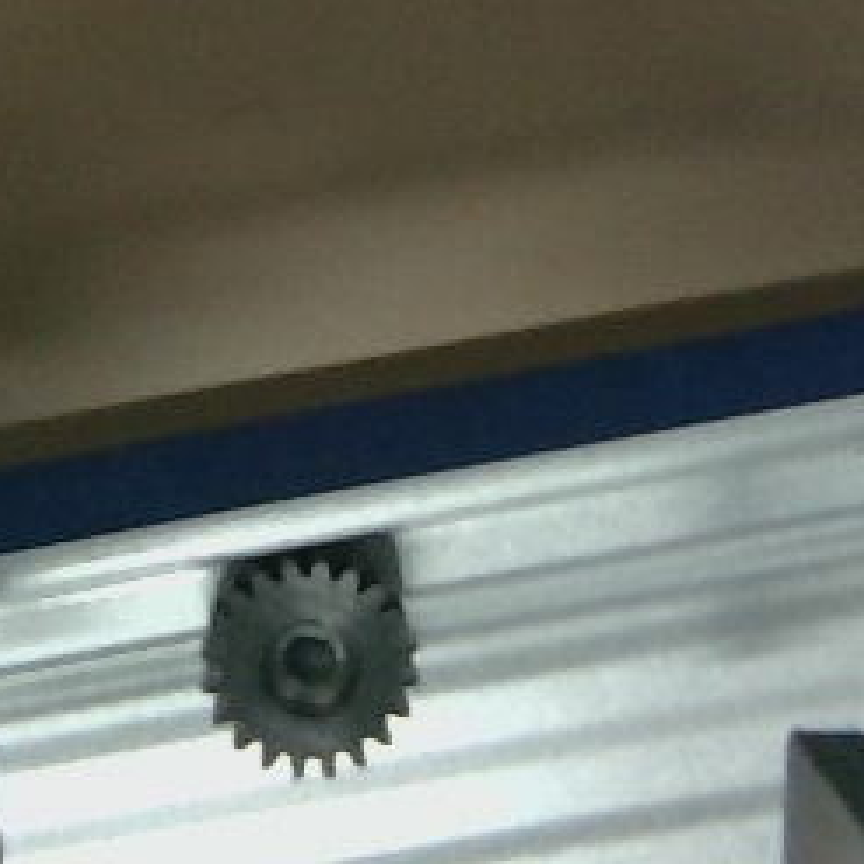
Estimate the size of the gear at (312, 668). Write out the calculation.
True size: about 2.0 cm
Endpoints: (208, 668), (414, 668)
Apparent size = 414 - 208 = 206 px
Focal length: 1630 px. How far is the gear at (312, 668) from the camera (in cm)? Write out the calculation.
Distance from the camera = focal length * true size / apparent size = 1630 * 2.0 / 206 = 15.8 cm
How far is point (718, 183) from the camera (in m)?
0.17
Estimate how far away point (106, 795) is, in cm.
17.4
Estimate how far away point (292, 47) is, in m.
0.17
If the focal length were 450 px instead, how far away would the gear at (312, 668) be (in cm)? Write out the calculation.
Distance from the camera = focal length * true size / apparent size = 450 * 2.0 / 206 = 4.4 cm
